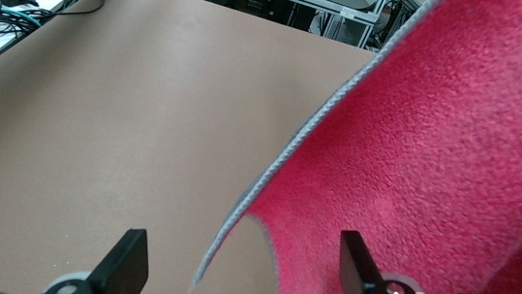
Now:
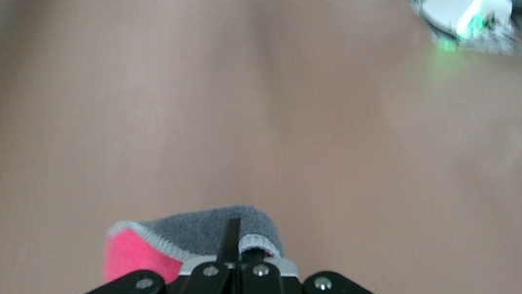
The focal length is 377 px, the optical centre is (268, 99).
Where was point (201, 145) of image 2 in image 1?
[162, 279]
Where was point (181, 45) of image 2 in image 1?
[166, 155]
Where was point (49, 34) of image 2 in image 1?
[29, 122]
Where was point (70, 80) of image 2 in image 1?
[33, 176]
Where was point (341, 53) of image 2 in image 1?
hidden
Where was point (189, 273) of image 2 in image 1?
on the gripper
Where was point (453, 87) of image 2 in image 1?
hidden
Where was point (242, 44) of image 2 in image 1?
[231, 163]
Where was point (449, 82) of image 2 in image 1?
hidden
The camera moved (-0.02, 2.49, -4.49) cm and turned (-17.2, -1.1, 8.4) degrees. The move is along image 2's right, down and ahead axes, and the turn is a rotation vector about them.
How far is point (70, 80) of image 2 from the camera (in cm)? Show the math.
Match in image 1: (33, 176)
Lens distortion: small
Without the rotation = (33, 176) rotated by (17.2, 1.1, -8.4) degrees = (54, 94)
Parallax in x = 54 − 70 = -16 px
Pixels from centre = 54 − 268 = -214 px
Depth = (focal length × move right − pixels from centre × move ahead) ÷ parallax = (377 × (-0.02) − (-214) × (-4.49)) ÷ (-16) = (-7.54 − 960.86) ÷ (-16) = -968.4 ÷ (-16) = 60.5 cm
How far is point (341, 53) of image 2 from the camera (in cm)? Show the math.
Match in image 1: hidden, so can't triangulate
Depth ≈ 76.9 cm
